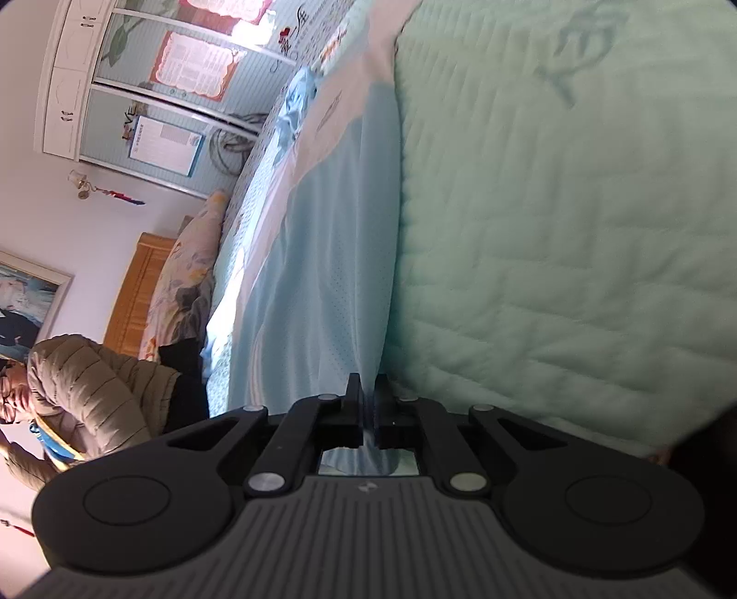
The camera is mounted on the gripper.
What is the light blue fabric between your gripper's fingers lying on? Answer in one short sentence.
The light blue fabric is lying on the pale green bedding.
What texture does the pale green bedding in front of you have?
It has a quilted texture with stitched lines and puffy sections.
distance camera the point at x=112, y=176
That's 2.18 meters.
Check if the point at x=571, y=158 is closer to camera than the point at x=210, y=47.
Yep
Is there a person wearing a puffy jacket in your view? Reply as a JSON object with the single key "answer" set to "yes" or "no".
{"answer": "yes"}
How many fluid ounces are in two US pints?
There are 32 US fluid ounces in two US pints.
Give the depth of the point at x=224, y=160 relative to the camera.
2.48 meters from the camera.
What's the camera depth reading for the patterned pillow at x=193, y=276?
Approximately 1.41 meters.
